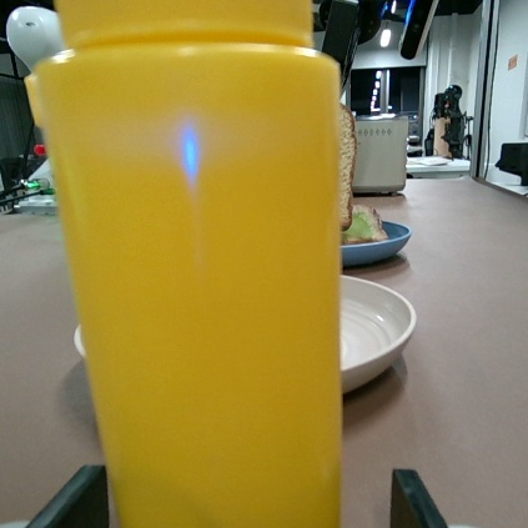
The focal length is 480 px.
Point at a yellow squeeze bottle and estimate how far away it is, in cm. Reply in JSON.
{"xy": [187, 115], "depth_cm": 6.8}
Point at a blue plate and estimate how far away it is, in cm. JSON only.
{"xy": [356, 255], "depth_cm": 47.8}
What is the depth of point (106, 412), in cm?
8.8
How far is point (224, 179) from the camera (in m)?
0.071
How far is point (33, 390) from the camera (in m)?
0.262
